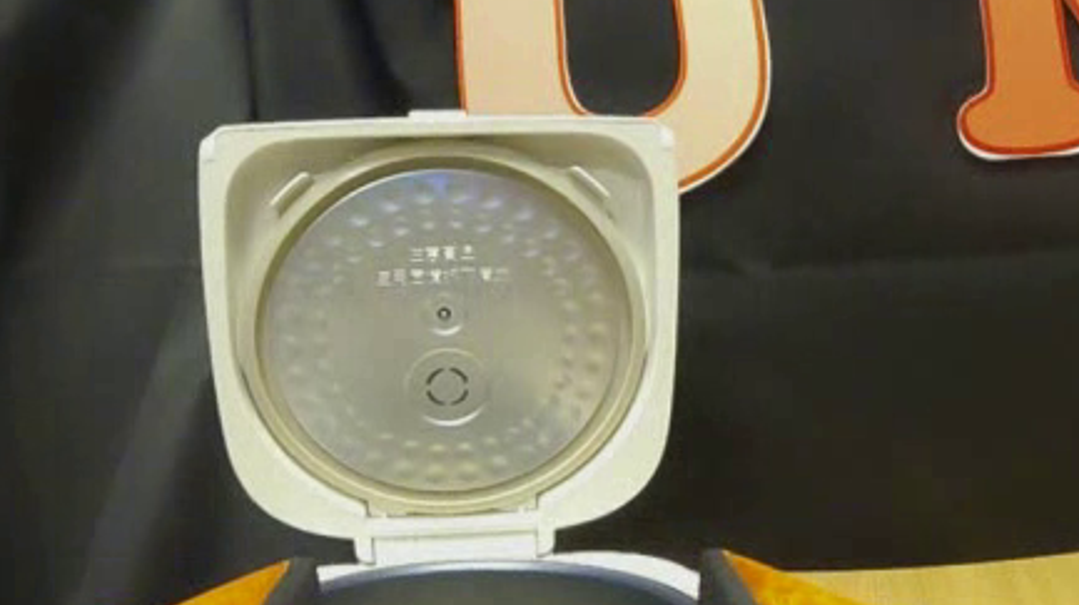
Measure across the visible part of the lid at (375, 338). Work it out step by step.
Actual size ~ 23.8 cm
Opposite edges: (209, 344), (672, 328)
Size in the image = sqrt((672 - 209)**2 + (344 - 328)**2) = 463 px
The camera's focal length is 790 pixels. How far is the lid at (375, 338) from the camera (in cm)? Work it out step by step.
Depth = focal length * actual size / size in the image = 790 * 23.8 / 463 = 40.6 cm
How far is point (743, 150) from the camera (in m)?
0.59
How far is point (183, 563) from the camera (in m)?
0.68
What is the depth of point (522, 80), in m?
0.70
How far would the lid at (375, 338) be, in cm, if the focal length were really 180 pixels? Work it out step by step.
Depth = focal length * actual size / size in the image = 180 * 23.8 / 463 = 9.3 cm
